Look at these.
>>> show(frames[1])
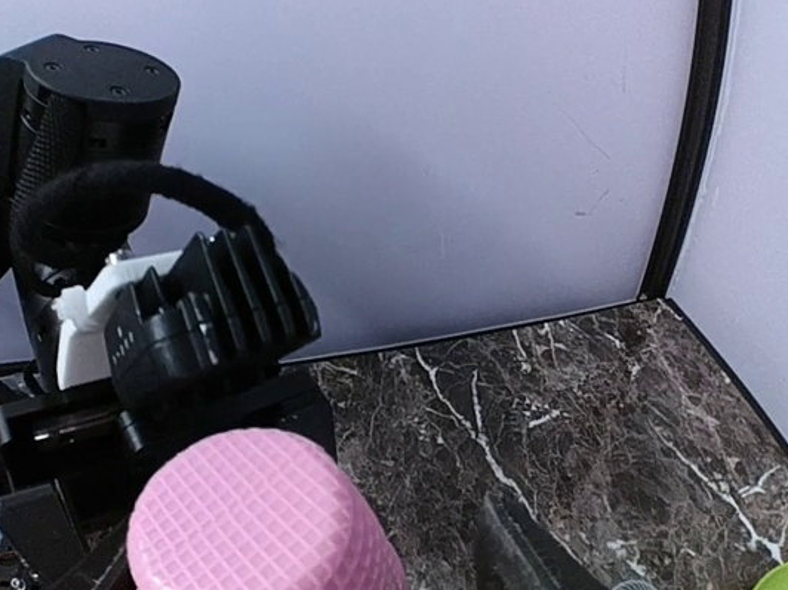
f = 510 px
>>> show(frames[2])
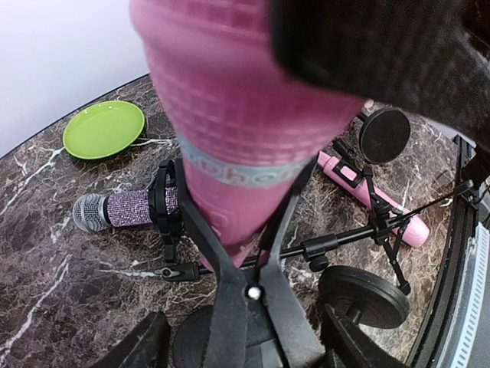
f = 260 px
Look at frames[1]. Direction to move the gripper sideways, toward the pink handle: left.
